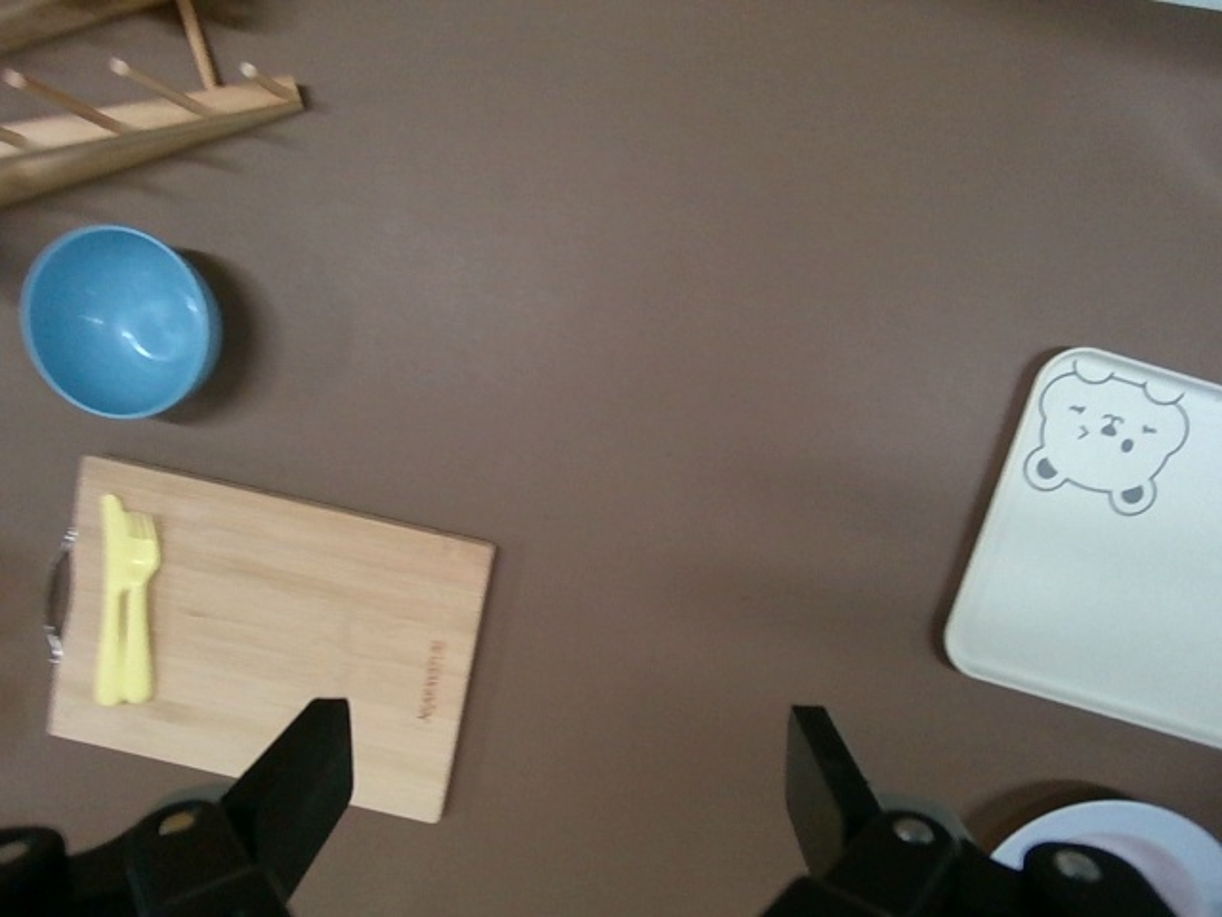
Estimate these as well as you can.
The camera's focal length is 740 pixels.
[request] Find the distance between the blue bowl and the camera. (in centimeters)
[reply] 55.7
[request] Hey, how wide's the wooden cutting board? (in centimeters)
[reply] 32.8
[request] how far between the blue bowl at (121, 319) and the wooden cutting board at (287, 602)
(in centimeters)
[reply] 24.9
